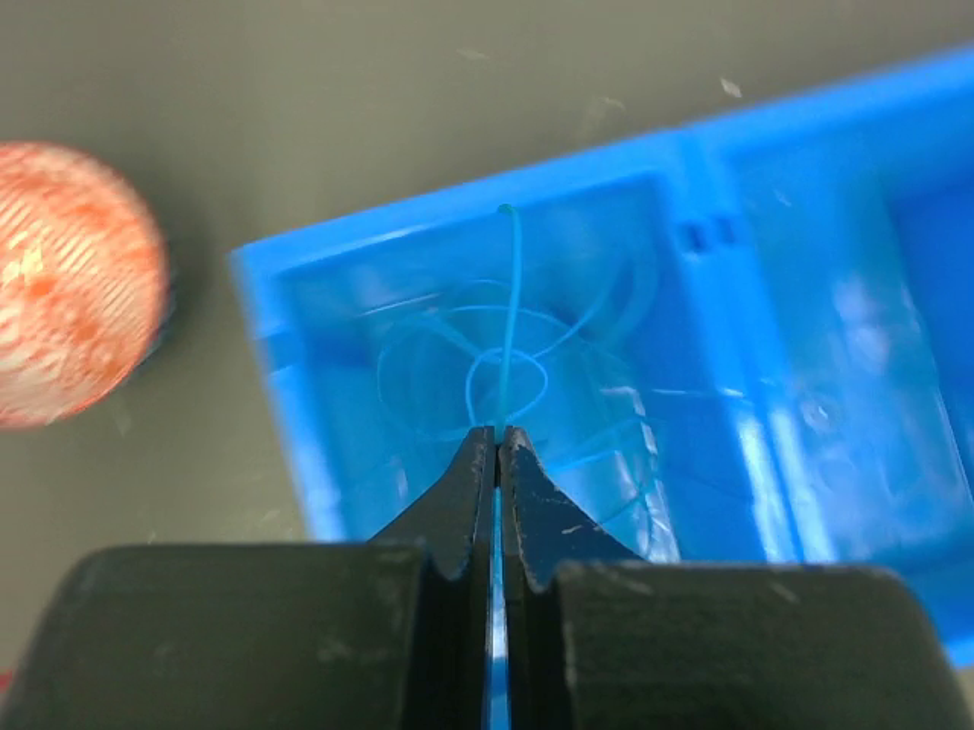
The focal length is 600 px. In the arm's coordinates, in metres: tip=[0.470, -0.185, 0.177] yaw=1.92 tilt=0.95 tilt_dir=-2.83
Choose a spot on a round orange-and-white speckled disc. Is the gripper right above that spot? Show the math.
Round orange-and-white speckled disc: pixel (69, 282)
Where the gripper would land: (487, 429)
Error right in the image ≈ -0.202 m
Error up in the image ≈ 0.071 m
Image right, in the arm's axes = (cos(yaw), sin(yaw)) = (cos(1.92), sin(1.92)) = (-0.342, 0.940)
Image up, in the arm's axes = (-sin(yaw), cos(yaw)) = (-0.940, -0.342)
Move = error right · image right + error up · image up = -0.202 · (-0.342, 0.940) + 0.071 · (-0.940, -0.342) = (0.002, -0.214) m
New position = tip + move = (0.470, -0.185) + (0.002, -0.214) = (0.472, -0.399) m
Length of the move = √(0.002² + (-0.214)²) = 0.214 m
Lined up (within 0.02 m)? 0.214 ≥ 0.02, so no
